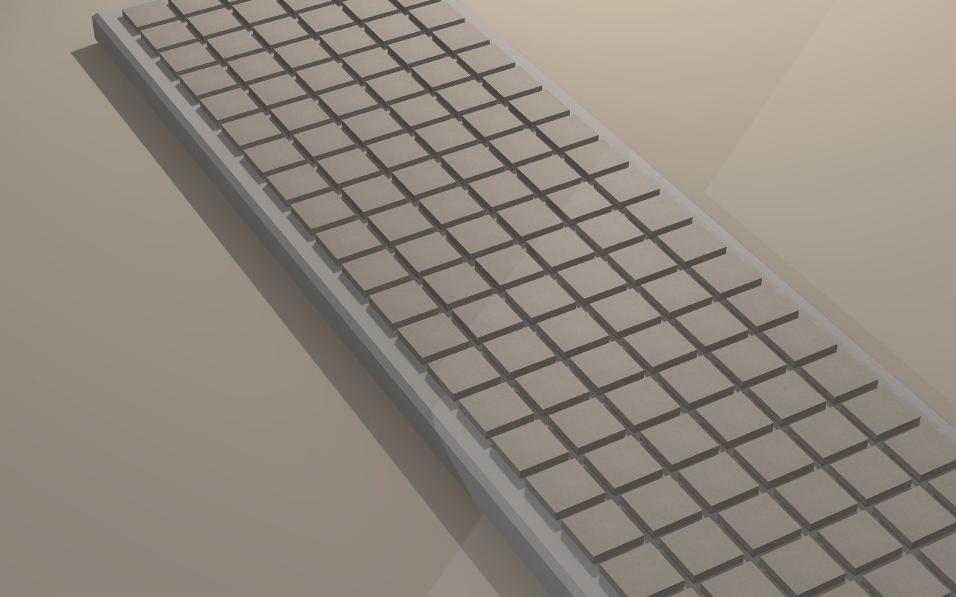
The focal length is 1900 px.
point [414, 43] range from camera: 71.3 centimeters.
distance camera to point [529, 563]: 51.8 centimeters.
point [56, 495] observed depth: 54.6 centimeters.
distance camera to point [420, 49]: 70.9 centimeters.
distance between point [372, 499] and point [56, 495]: 9.1 centimeters.
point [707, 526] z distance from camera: 51.1 centimeters.
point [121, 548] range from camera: 52.9 centimeters.
